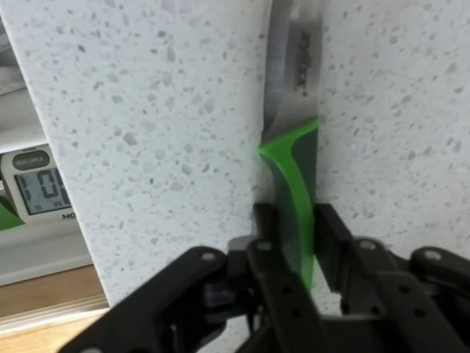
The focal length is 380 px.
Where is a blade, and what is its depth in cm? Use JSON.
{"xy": [296, 24], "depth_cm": 14.2}
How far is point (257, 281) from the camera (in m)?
0.103
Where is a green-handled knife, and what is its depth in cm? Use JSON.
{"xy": [287, 150], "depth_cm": 14.6}
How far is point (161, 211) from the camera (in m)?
0.165
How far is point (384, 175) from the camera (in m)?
0.172
